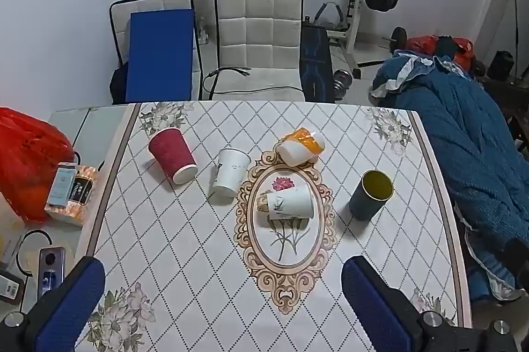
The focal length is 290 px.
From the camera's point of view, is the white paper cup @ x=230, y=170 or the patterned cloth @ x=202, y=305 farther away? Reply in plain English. Out of the patterned cloth @ x=202, y=305 and the white paper cup @ x=230, y=170, the one further from the camera is the white paper cup.
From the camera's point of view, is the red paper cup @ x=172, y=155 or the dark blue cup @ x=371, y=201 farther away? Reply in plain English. Out of the dark blue cup @ x=371, y=201 and the red paper cup @ x=172, y=155, the one further from the camera is the red paper cup.
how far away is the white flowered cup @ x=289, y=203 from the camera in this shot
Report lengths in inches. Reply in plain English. The white flowered cup @ x=289, y=203 lies at roughly 21.4 inches from the camera.
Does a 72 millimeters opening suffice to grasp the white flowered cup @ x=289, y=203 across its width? yes
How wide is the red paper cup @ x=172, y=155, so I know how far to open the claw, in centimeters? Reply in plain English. The red paper cup @ x=172, y=155 measures 7.6 centimeters across.
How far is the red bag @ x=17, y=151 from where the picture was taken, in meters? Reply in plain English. The distance between the lens and the red bag @ x=17, y=151 is 0.540 meters.
